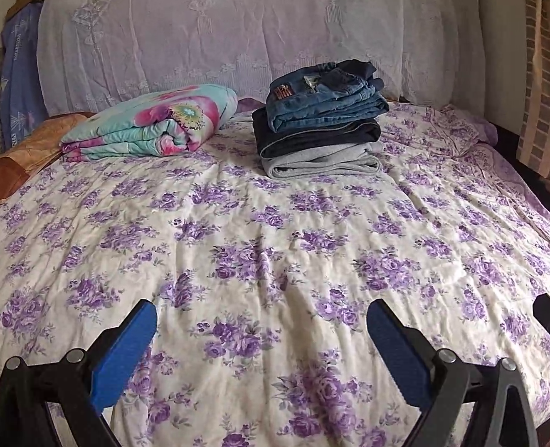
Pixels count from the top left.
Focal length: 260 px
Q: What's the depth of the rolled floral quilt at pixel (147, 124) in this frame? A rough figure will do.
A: around 50cm
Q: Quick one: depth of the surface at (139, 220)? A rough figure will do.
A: around 30cm
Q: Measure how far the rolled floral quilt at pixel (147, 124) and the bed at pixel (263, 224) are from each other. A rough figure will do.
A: around 40cm
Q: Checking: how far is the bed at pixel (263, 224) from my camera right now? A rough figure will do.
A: around 32cm
